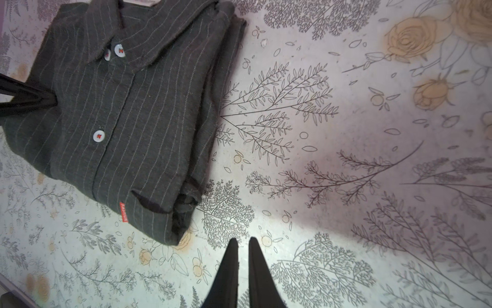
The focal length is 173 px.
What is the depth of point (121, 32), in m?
0.174
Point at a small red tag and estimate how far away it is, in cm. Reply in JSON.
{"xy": [123, 212], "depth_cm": 17.0}
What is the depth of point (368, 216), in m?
0.127
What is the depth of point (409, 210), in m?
0.119
